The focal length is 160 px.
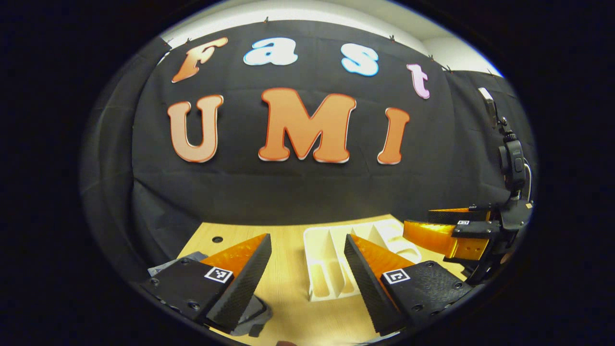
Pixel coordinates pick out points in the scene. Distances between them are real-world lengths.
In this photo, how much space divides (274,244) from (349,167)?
0.484 m

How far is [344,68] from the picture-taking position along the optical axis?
472mm

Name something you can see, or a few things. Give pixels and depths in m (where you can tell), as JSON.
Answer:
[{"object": "cable", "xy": [528, 181]}, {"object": "white slotted bookshelf rack", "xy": [326, 250]}, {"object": "wooden table", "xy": [288, 292], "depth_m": 0.334}, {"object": "grey schoolbag", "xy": [252, 312]}]

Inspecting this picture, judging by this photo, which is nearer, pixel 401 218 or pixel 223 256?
pixel 223 256

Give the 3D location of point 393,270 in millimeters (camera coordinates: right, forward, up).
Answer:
(56, 69, -68)

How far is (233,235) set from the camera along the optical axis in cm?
58.9

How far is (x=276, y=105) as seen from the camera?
0.499m

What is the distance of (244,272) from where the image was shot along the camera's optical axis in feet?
0.250

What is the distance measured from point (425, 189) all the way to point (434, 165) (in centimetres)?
18.5

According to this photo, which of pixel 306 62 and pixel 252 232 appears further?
pixel 252 232

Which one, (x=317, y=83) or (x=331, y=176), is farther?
(x=331, y=176)

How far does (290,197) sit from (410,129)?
0.689 m

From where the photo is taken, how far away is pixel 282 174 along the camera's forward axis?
607mm

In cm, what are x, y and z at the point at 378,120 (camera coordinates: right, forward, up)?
(30.6, 56.6, 27.4)

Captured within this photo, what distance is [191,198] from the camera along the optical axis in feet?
1.912

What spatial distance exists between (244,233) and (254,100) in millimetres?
635

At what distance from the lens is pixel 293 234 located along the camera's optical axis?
2.112 ft

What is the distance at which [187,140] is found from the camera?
473 millimetres
